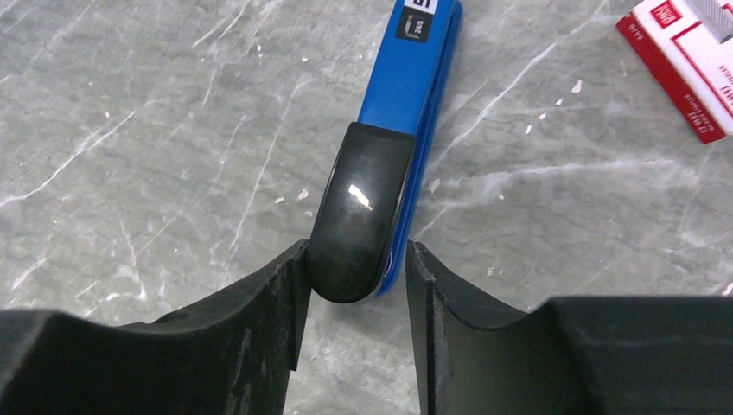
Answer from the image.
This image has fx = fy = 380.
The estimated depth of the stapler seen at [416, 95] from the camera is 141 millimeters.
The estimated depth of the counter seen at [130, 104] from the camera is 211 millimeters.
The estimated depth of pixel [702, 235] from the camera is 168 millimeters.
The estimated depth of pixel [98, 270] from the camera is 208 millimeters.
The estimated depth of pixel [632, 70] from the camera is 176 millimeters.
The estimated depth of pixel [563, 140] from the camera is 178 millimeters.
